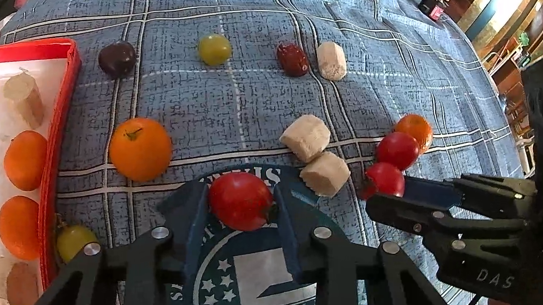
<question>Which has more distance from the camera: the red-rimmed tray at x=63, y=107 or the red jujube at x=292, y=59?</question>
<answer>The red jujube</answer>
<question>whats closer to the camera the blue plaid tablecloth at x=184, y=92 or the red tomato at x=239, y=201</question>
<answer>The red tomato</answer>
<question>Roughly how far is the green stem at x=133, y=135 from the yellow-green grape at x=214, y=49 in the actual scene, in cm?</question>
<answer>About 8.8 cm</answer>
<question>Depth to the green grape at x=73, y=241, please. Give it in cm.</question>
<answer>About 8.5 cm</answer>
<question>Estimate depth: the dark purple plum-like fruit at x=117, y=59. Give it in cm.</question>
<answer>About 14.5 cm</answer>
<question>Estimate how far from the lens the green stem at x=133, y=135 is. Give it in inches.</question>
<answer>About 4.3 in</answer>
